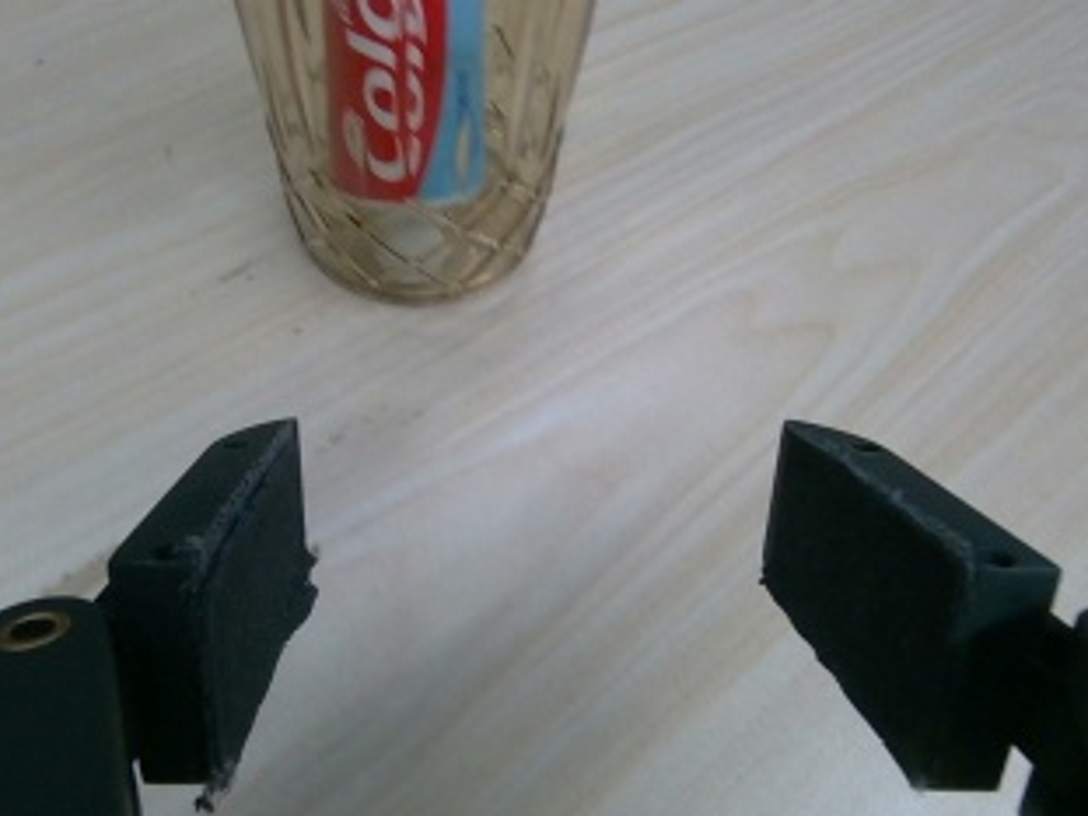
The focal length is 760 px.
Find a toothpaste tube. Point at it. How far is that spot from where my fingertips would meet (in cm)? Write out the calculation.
Where the fingertips would meet: at (541, 464), depth ~ 11.2 cm
Toothpaste tube: at (407, 131), depth ~ 15.7 cm
Ahead = object depth - fingertip depth = 15.7 - 11.2 = 4.5 cm
Right of the fingertips ~ -2.3 cm
Down from the fingertips ~ -6.7 cm
Straight-line distance = sqrt(ahead**2 + right**2 + down**2) = sqrt(4.5**2 + (-2.3)**2 + (-6.7)**2) = 8.4 cm
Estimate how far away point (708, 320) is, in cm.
20.5
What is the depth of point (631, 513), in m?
0.18
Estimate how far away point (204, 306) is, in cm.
19.7
